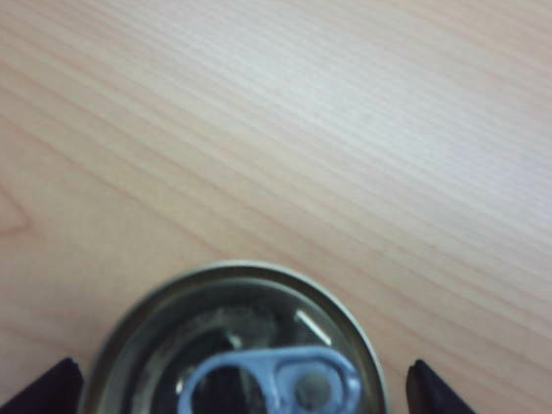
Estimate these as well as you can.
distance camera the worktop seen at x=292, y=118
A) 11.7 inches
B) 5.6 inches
B) 5.6 inches
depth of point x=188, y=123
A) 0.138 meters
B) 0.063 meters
A) 0.138 meters
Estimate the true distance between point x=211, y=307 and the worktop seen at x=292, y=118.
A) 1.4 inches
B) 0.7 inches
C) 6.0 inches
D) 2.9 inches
D) 2.9 inches
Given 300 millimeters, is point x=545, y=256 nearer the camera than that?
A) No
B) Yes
B) Yes
